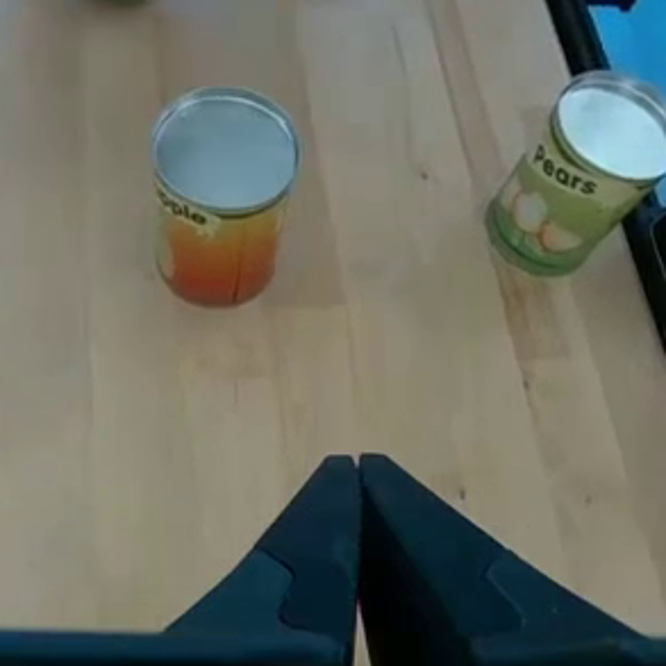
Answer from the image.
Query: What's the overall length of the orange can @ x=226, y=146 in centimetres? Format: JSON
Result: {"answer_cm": 10.9}
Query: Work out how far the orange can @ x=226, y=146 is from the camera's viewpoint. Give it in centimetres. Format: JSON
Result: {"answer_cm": 33.4}
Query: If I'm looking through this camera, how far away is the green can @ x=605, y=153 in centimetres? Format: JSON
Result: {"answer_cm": 35.7}
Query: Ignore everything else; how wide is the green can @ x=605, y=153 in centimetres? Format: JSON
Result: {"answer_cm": 5.8}
